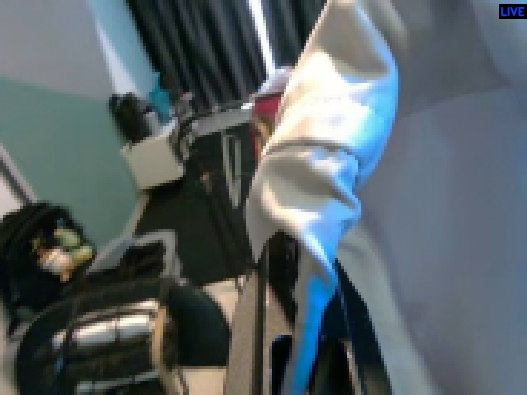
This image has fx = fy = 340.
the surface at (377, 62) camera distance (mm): 93
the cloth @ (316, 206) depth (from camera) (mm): 77
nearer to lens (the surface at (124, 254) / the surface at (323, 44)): surface at (323, 44)
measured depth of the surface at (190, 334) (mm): 608
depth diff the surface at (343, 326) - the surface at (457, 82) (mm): -42
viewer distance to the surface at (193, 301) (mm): 607
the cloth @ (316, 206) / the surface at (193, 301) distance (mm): 582
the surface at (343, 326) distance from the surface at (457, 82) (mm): 91
